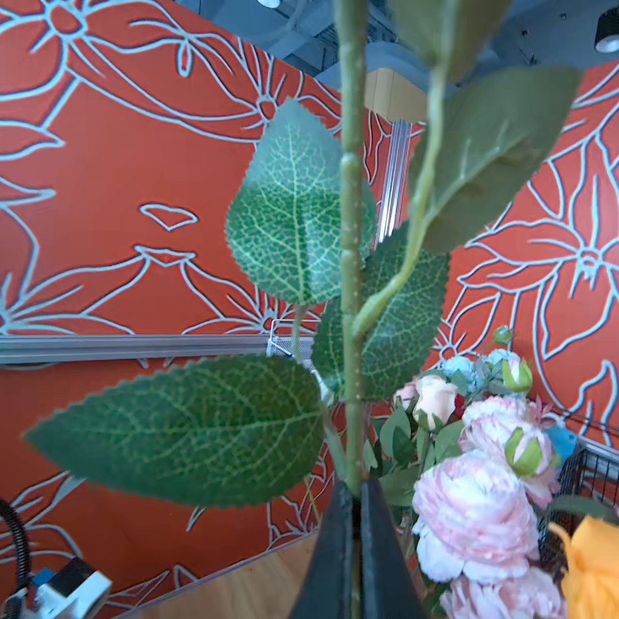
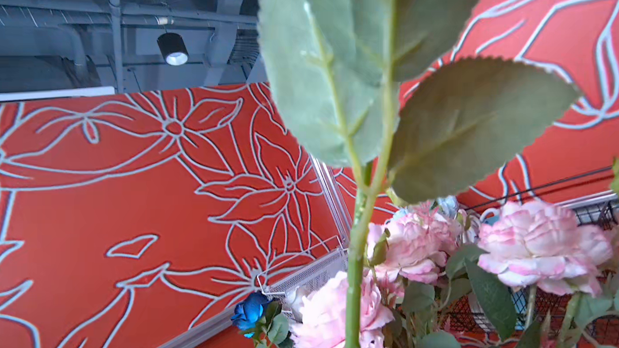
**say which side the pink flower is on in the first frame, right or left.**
right

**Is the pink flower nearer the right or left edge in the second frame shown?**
right

